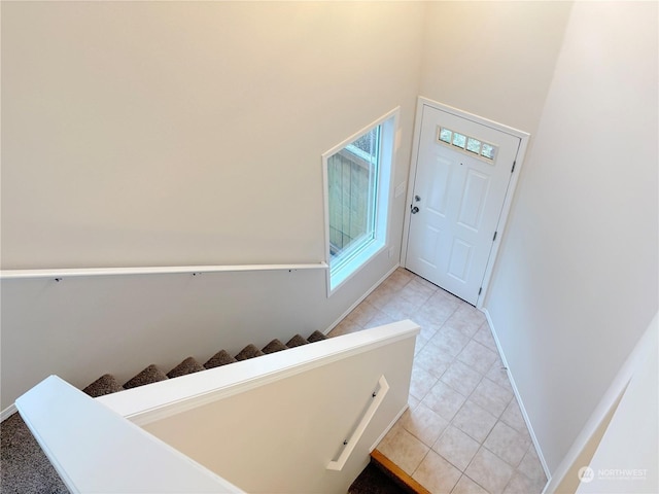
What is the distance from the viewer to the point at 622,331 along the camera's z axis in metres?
3.19

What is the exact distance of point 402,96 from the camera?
491cm

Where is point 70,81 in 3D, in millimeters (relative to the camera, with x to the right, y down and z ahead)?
(-1181, -754, 2348)

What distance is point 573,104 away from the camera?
12.7 feet

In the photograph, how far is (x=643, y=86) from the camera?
3.07 metres

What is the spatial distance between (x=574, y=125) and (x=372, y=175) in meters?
2.08

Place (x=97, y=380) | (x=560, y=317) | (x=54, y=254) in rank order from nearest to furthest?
(x=54, y=254) → (x=97, y=380) → (x=560, y=317)

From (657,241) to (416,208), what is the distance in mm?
3185

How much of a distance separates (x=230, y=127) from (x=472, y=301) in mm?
3886

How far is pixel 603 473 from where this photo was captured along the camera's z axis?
1.97m

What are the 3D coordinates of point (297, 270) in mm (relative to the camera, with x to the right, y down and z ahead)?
(-293, 210, 4656)

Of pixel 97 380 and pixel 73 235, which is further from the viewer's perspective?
pixel 97 380

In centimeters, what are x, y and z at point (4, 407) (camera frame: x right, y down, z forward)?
(-186, 92, 295)

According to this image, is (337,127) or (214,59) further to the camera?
(337,127)

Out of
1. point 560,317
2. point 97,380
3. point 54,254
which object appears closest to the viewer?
point 54,254

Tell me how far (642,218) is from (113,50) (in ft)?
9.97

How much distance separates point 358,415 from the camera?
3.85 m

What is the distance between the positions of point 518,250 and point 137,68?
3.83 metres

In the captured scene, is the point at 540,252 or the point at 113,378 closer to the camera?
the point at 113,378

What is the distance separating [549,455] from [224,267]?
10.3 feet

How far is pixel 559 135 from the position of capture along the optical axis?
4102 mm

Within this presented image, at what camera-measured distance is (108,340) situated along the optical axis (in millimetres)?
3205

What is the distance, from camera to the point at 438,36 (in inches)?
184
